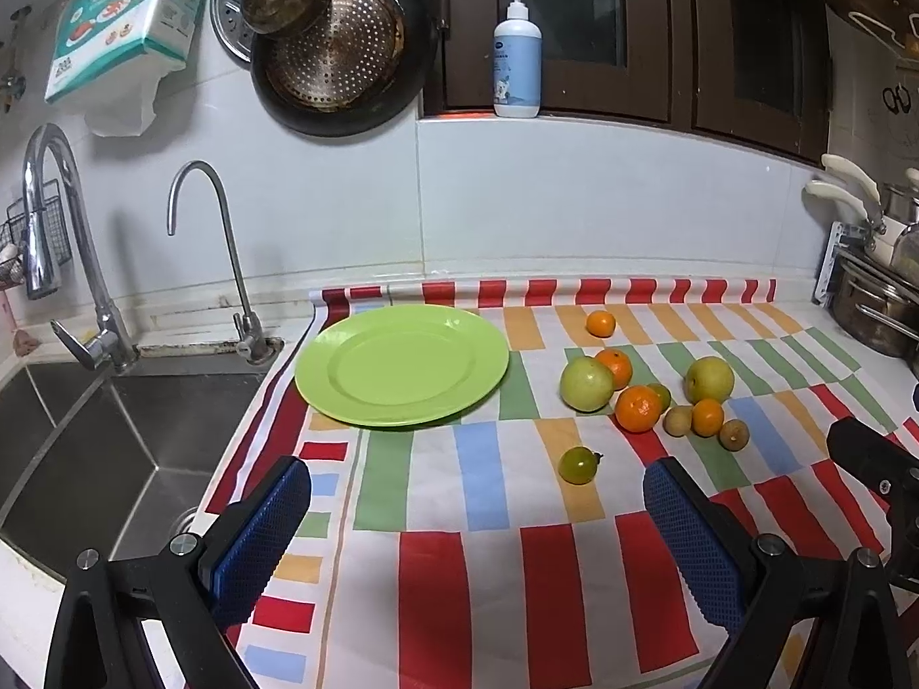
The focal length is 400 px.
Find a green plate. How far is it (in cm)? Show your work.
Location: (403, 364)
Endpoints: (295, 374), (508, 356)
Apparent size = √((508 − 295)² + (374 − 356)²) = 214 px
Actual size ≈ 21.7 cm
Distance = focal length × actual size / apparent size = 400 × 21.7 / 214 = 40.6 cm
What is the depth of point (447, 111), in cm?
47.9
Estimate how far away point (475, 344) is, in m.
0.436
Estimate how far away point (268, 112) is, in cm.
39.6
